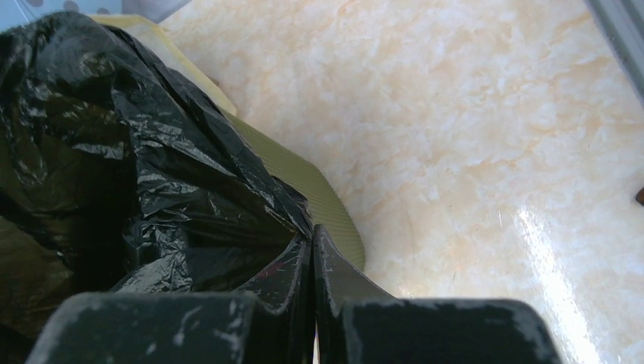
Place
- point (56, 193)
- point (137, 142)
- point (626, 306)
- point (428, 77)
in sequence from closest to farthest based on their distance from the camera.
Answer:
point (137, 142), point (56, 193), point (626, 306), point (428, 77)

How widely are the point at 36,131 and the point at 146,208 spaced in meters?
0.121

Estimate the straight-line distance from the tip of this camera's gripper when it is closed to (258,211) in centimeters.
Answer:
2.7

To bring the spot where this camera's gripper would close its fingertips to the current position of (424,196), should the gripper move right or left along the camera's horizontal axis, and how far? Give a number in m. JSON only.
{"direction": "right", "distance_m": 0.123}

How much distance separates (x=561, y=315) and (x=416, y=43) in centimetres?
33.6

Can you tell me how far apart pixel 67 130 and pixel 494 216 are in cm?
37.9

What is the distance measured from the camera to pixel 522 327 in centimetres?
3.1

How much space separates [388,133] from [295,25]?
0.737ft

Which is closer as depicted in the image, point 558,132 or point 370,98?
point 558,132

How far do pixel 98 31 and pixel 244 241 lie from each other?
0.428ft

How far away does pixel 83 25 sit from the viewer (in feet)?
0.553

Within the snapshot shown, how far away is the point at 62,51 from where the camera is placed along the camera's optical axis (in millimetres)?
169

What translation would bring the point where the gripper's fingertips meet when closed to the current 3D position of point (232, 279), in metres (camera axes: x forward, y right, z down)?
(0.003, -0.037, 0.024)

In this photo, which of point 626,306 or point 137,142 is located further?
point 626,306

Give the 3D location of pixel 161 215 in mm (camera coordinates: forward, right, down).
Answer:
(153, -75, 15)

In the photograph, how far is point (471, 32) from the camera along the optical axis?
382 millimetres

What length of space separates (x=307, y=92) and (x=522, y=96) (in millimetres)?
264

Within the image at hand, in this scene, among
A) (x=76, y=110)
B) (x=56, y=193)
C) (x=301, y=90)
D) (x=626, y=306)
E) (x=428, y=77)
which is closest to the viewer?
(x=76, y=110)

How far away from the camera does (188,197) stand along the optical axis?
15.3 cm

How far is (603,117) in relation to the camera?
321 mm

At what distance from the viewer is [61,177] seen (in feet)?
0.754

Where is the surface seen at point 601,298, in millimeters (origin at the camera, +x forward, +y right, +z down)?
(303, 262, 107)

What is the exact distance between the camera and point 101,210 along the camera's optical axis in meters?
0.254

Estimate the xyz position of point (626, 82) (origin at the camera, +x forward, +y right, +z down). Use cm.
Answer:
(31.8, 29.8, -10.0)

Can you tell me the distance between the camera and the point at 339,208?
394 mm

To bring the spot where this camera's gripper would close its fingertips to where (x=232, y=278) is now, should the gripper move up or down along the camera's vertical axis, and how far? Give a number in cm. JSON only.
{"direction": "down", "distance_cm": 2.3}

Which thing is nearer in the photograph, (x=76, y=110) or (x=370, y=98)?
(x=76, y=110)
